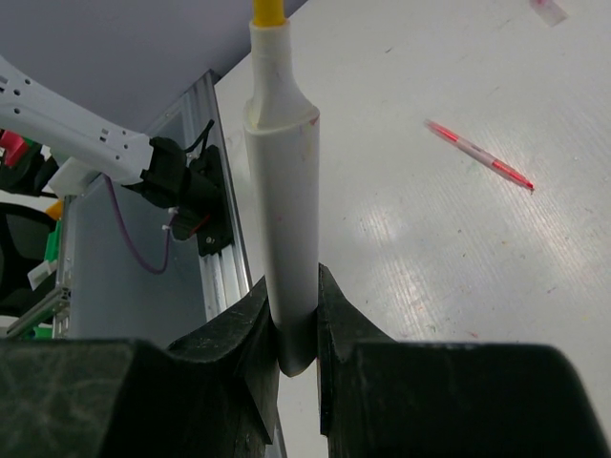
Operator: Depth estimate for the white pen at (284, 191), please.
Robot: 7cm.
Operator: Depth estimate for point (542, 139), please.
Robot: 37cm.
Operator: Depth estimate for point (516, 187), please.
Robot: 37cm.
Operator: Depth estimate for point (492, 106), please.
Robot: 40cm.
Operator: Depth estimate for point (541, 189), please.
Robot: 35cm.
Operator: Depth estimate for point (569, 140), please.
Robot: 35cm.
